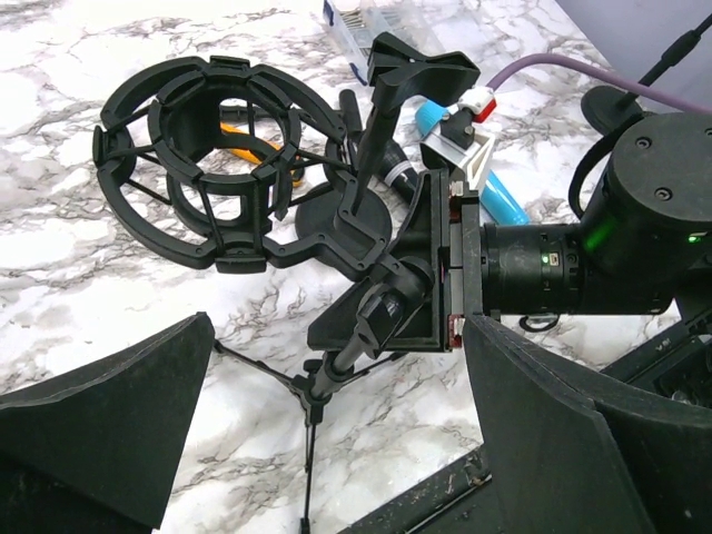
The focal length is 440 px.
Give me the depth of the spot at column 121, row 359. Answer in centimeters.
10.1

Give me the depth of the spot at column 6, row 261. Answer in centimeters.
39.8

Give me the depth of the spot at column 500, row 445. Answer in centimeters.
11.4

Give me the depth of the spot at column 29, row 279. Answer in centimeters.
39.6

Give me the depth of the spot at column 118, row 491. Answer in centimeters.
9.1

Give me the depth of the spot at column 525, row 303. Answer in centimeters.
25.4

